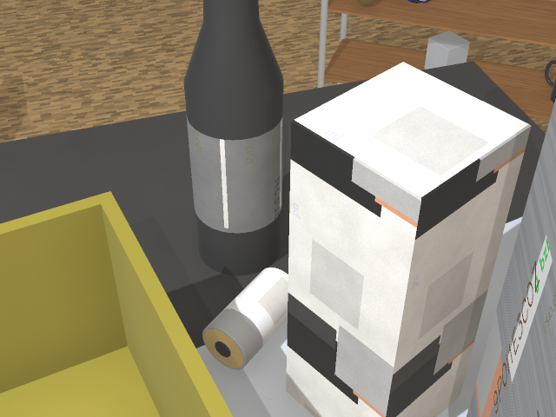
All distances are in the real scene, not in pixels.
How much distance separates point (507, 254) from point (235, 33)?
0.257 meters

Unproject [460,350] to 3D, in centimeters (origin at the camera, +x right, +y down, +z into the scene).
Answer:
(9.8, 7.6, 42.0)

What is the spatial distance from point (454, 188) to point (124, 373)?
0.253 meters

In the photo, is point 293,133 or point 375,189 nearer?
point 375,189

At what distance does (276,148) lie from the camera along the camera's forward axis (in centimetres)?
48.6

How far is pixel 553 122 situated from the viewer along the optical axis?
0.272 m

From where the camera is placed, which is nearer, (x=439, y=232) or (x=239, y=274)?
(x=439, y=232)

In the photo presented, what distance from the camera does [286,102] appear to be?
27.67 inches

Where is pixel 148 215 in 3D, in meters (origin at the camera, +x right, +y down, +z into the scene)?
(-0.097, 0.005, 0.586)

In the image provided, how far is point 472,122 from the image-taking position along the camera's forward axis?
33.6 centimetres

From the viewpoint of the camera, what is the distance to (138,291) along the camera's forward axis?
1.262 feet

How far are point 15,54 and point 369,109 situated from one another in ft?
7.788

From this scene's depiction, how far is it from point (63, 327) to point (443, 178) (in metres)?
0.252

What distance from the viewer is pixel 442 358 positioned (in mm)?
407

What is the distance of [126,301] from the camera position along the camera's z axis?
434 millimetres

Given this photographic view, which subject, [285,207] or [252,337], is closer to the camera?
[252,337]

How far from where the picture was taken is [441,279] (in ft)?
1.154
